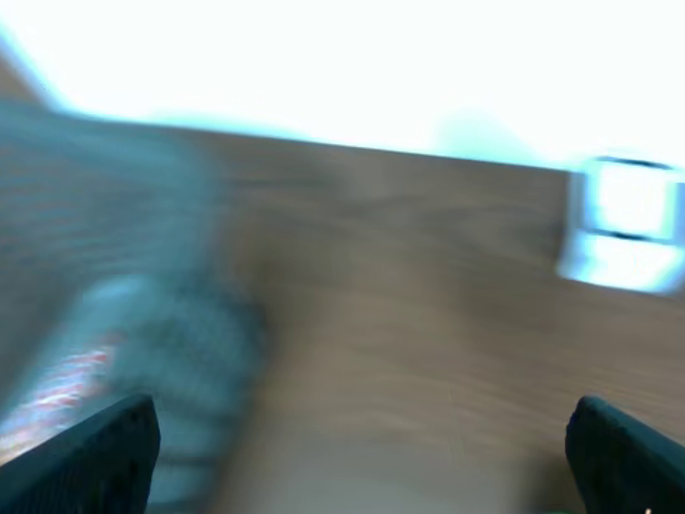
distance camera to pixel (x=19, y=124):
39 cm.
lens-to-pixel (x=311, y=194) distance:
62 cm.
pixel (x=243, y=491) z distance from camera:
46 cm.
